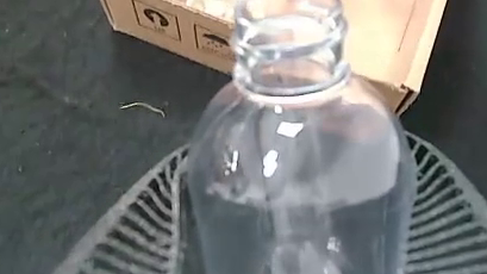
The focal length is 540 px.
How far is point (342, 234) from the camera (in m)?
0.102
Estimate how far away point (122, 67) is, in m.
0.278
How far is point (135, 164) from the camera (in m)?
0.255
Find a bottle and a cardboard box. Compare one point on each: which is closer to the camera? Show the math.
Bottle: at (301, 169), depth ≈ 10.0 cm
Cardboard box: at (394, 20), depth ≈ 31.1 cm
Depths: 10.0 < 31.1
Closer: bottle
